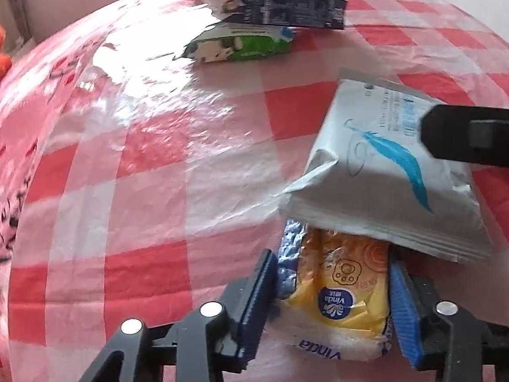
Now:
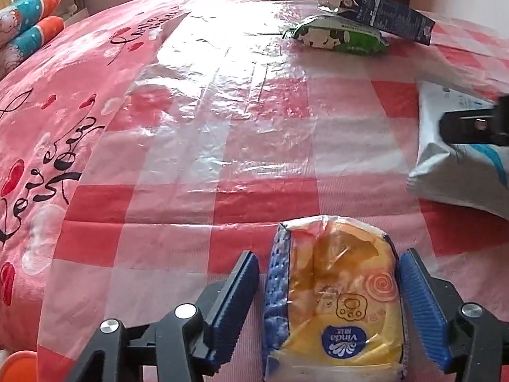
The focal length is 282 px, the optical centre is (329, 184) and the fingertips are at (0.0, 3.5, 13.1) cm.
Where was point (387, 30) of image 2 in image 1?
[288, 24]
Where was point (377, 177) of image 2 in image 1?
[252, 231]
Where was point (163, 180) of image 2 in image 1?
[66, 257]
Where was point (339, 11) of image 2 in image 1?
[223, 17]
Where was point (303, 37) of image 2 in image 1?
[194, 54]
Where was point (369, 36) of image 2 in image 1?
[263, 37]
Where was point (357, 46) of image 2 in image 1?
[251, 51]
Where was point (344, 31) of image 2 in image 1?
[235, 38]
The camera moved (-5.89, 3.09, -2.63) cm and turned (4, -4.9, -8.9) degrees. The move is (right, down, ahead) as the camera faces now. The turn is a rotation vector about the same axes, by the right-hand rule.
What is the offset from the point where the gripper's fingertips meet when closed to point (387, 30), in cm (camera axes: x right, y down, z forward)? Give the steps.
Match in image 1: (288, 24)
Lens distortion: too large to triangulate
Depth ~ 26.4 cm
Right of the camera ~ 6.2 cm
Down from the camera ~ -16.4 cm
From the fingertips = (right, down, depth) - fingertips = (6.2, -16.4, 26.4) - (0.0, 3.5, 13.1) = (6.2, -19.9, 13.3) cm
Between the fingers? no
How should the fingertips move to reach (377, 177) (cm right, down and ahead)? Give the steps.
Match in image 1: (252, 231)
Lens distortion: small
Without the rotation = (252, 231) rotated by (-4, 4.9, 8.9) degrees = (269, 240)
Disparity in x = 269 - 377 = -108 px
Pixels from centre = 269 - 329 = -60 px
Depth = (focal length * move right - pixels from centre * move ahead) / disparity = (282 * (-5.89) - (-60) * (-2.63)) / (-108) = (-1660.98 - 157.8) / (-108) = -1818.78 / (-108) = 16.8 cm
Right of the camera = (x - centre x) * depth / focal length = (377 - 329) * 16.8 / 282 = 2.9 cm
Down from the camera = (y - centre y) * depth / focal length = (177 - 184) * 16.8 / 282 = -0.4 cm
From the fingertips = (right, down, depth) - fingertips = (2.9, -0.4, 16.8) - (0.0, 3.5, 13.1) = (2.9, -3.9, 3.7) cm
Between the fingers? no
